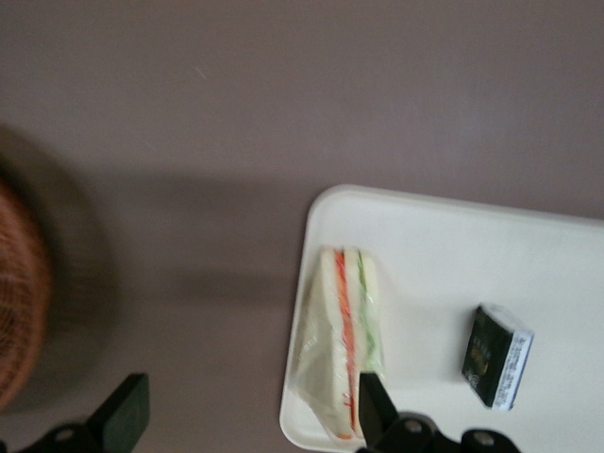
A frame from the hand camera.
| range to pixel (353, 402) | 26 cm |
| true distance pixel (172, 97) to pixel (509, 417) | 44 cm |
| pixel (509, 417) observed depth | 37 cm |
| pixel (436, 419) depth value | 37 cm |
